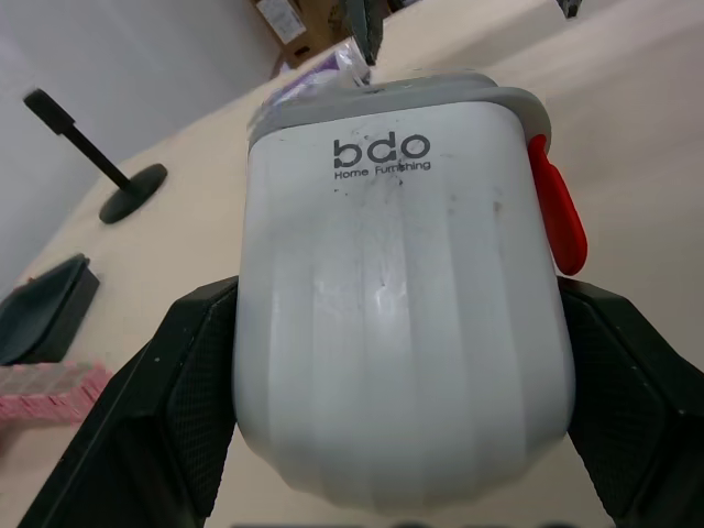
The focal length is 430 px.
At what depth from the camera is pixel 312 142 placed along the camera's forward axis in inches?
3.54

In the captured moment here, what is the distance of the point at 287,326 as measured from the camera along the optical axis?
7.4cm

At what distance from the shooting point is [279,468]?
0.070 m

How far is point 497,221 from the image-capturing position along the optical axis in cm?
7.5

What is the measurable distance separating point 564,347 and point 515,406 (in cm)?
1.4

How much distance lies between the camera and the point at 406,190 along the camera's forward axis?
0.079m

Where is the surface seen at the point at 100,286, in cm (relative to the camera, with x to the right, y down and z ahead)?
(-23.9, 2.1, 40.8)

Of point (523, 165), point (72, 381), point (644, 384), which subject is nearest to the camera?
point (644, 384)

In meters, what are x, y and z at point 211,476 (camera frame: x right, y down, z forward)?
(-0.023, 0.035, 0.071)

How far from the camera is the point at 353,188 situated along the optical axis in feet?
0.267

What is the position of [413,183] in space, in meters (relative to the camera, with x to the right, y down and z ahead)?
(0.011, -0.015, 0.079)

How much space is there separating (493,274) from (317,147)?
0.044 meters

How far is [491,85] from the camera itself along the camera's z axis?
90mm

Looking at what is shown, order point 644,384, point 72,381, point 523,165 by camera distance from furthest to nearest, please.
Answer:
point 72,381, point 523,165, point 644,384

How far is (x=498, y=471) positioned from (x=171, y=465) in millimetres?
49

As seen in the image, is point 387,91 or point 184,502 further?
point 387,91

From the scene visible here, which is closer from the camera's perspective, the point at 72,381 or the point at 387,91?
the point at 387,91

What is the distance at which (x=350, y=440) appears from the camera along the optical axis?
66mm

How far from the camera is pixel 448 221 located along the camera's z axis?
75 mm

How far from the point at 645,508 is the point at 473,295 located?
1.54 inches

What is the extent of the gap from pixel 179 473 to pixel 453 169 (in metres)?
0.067
